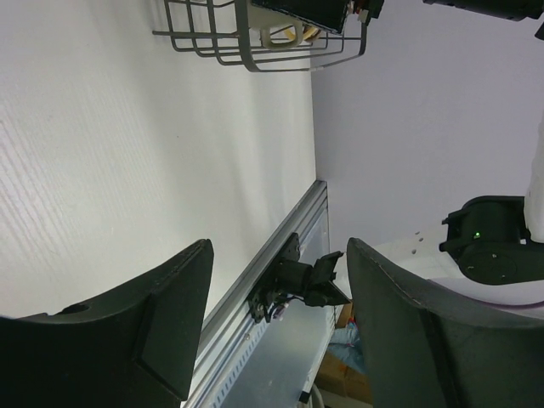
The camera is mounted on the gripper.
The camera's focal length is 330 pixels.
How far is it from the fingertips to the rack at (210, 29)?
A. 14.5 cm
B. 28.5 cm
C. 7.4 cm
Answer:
B. 28.5 cm
